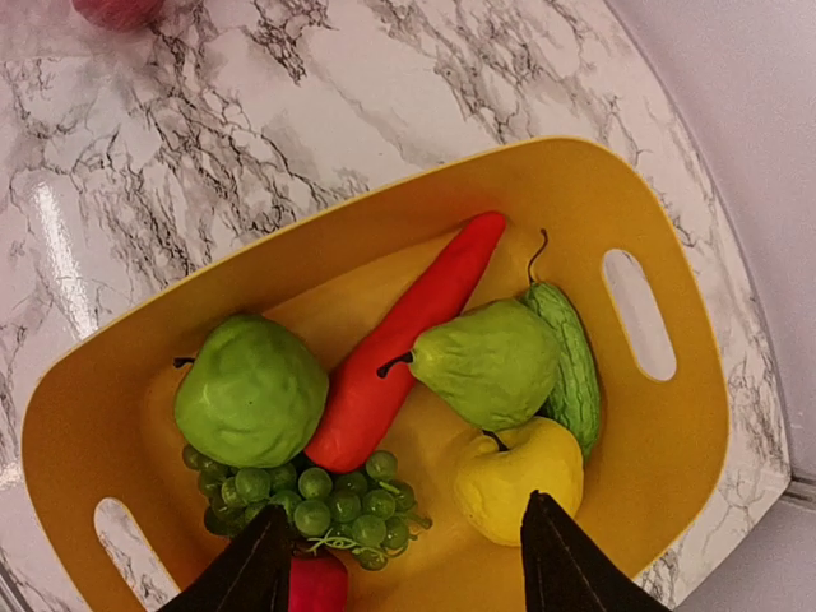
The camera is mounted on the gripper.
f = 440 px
Q1. Relative position in the image: is the apple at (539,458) right or left of the red fruit at (129,18)?
A1. right

Q2. Which side of the frame must the green pear-like fruit at (250,398) be shifted toward so it is in line with the gripper?
A2. right

Q3. In the photo, compared with the green pear-like fruit at (250,398), is the red fruit at (129,18) down or up?
A3. up

Q4. Looking from the apple in the image, is the red fruit at (129,18) up or down?
A4. up

